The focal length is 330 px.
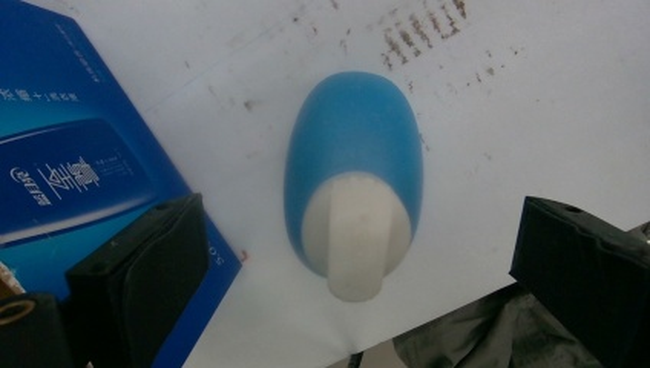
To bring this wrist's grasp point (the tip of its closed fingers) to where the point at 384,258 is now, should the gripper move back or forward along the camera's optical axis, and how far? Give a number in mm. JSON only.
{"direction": "back", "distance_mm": 21}

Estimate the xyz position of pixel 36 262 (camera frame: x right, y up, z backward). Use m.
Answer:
(-0.128, -0.035, -0.146)

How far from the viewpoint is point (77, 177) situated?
188 millimetres

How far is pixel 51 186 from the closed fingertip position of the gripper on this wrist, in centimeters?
16.3

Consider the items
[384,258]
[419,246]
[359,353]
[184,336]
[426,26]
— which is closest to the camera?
[384,258]

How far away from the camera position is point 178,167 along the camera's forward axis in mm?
289

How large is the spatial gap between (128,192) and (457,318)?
390mm

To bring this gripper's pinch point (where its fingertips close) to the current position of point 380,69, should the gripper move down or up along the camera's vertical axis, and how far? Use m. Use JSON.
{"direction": "up", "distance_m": 0.097}

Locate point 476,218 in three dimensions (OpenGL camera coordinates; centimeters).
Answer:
(13.4, -3.1, -29.1)

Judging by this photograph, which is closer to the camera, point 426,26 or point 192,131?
point 426,26

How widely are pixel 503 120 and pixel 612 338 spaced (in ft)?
0.78

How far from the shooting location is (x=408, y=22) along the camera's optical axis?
254mm

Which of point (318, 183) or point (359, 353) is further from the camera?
point (359, 353)

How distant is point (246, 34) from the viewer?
0.853 ft

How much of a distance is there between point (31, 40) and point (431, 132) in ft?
0.94

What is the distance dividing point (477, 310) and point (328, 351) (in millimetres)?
216

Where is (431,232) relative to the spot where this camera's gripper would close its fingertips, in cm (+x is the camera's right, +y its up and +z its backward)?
(8.5, -3.7, -18.3)

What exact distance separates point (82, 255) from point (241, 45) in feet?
0.60

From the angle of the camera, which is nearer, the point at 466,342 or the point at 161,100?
the point at 161,100

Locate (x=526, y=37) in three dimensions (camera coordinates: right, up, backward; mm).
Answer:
(156, 112, -254)

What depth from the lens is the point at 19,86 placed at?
0.602 ft

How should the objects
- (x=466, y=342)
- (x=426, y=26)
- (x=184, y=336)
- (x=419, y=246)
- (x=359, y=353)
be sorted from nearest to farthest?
(x=184, y=336), (x=426, y=26), (x=419, y=246), (x=359, y=353), (x=466, y=342)

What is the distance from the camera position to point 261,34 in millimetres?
260

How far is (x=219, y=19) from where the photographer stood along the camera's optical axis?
258 mm

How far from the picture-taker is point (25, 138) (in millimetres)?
171

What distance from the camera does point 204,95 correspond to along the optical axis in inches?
10.74

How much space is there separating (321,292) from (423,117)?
0.600ft
